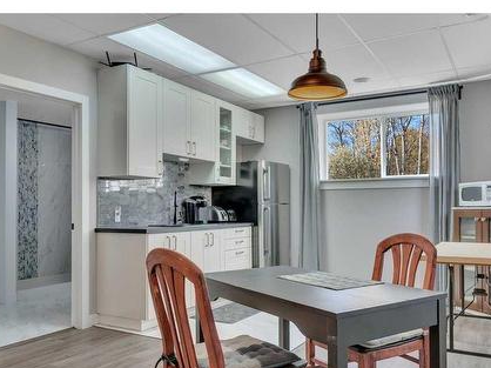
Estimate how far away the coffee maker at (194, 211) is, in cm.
516.4
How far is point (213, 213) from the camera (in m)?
5.230
